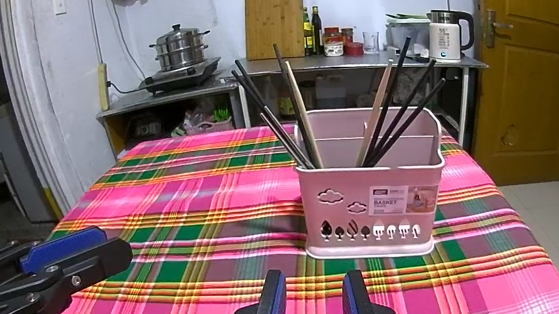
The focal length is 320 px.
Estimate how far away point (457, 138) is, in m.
1.468
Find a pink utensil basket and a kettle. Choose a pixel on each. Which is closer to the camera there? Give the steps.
Pink utensil basket: at (379, 211), depth ≈ 32.7 cm
Kettle: at (446, 35), depth ≈ 117.2 cm
Compare the depths: 32.7 < 117.2
Answer: pink utensil basket
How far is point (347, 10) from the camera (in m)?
1.523
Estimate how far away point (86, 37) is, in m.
1.125
